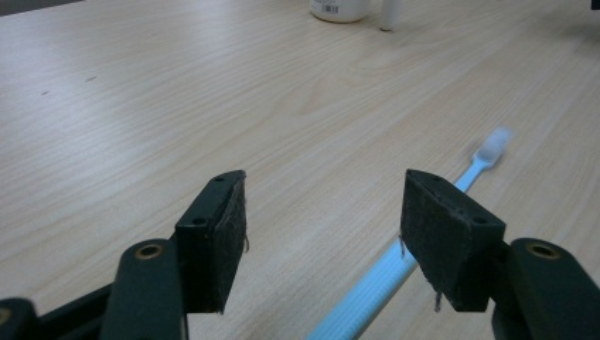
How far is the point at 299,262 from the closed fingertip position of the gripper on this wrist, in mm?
46

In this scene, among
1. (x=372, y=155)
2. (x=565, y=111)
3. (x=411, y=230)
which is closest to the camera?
(x=411, y=230)

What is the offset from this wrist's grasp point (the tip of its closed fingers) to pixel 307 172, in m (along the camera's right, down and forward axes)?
(-0.005, -0.006, 0.069)

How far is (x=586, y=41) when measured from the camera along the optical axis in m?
0.334

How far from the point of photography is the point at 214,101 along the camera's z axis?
231mm

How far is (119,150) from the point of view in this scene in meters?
0.190

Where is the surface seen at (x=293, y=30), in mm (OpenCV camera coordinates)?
(-7, -151, 330)

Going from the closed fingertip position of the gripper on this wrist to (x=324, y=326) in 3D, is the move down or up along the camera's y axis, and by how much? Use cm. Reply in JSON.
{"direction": "down", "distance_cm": 5.5}

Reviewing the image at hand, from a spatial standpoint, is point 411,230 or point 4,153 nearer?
point 411,230

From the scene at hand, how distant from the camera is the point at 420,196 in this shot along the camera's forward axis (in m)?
0.087

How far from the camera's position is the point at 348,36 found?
0.323m

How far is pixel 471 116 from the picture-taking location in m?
0.228

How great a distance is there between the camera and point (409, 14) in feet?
1.237

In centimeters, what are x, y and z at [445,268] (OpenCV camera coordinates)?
(3.6, 2.4, 7.5)

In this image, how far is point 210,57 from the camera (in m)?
0.281

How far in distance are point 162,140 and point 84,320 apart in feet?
0.499

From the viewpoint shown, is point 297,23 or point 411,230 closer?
point 411,230

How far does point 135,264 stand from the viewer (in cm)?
6.2

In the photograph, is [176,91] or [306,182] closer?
[306,182]

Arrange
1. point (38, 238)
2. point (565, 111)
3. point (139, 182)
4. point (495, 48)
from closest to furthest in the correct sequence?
point (38, 238)
point (139, 182)
point (565, 111)
point (495, 48)

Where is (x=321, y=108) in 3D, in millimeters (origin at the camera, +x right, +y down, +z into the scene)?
(16, -46, 229)

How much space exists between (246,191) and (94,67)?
0.200 m

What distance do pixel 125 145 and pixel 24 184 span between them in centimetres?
5.4

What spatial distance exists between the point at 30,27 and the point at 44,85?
0.134m

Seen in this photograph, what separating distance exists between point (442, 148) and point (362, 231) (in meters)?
0.090

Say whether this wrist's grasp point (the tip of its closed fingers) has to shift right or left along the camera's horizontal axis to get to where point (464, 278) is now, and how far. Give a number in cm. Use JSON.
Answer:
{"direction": "right", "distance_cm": 2.8}

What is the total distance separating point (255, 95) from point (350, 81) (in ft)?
0.266
